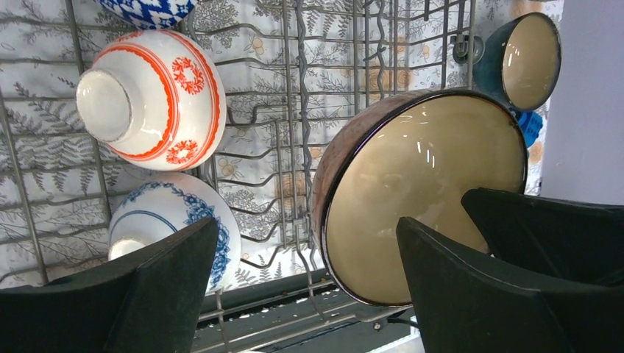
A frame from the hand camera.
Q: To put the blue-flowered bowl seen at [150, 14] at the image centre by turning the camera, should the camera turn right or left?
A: left
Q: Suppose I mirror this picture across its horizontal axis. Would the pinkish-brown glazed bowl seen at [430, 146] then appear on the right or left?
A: right
